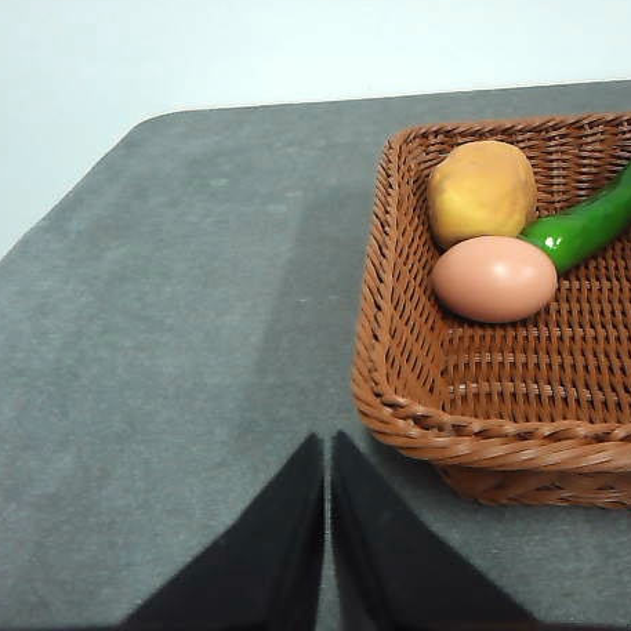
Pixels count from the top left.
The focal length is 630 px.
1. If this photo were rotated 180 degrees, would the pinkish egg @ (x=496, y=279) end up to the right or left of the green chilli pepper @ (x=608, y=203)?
right
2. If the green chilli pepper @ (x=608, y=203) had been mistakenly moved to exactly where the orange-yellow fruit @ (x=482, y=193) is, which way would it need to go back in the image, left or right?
right
